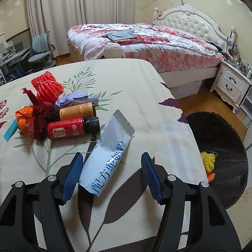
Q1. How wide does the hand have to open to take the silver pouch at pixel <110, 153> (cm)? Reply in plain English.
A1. The real width of the silver pouch at pixel <110, 153> is roughly 2.8 cm.

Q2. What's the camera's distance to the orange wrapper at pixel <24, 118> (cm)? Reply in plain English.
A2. The estimated depth of the orange wrapper at pixel <24, 118> from the camera is 13.3 cm.

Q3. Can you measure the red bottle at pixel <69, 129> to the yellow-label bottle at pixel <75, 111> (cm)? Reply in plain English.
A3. From the red bottle at pixel <69, 129> to the yellow-label bottle at pixel <75, 111> it is 2.8 cm.

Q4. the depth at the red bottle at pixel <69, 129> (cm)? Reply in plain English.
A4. The estimated depth of the red bottle at pixel <69, 129> from the camera is 13.9 cm.

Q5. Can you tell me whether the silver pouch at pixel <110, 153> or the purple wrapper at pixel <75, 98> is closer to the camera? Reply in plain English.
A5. Between the silver pouch at pixel <110, 153> and the purple wrapper at pixel <75, 98>, the one closer to the camera is the silver pouch.

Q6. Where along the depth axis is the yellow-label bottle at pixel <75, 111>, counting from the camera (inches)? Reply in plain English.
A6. From the lens, the yellow-label bottle at pixel <75, 111> is about 6.1 in away.

